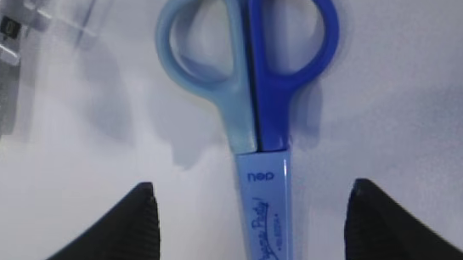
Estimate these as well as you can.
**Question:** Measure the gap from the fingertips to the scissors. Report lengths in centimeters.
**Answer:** 2.9

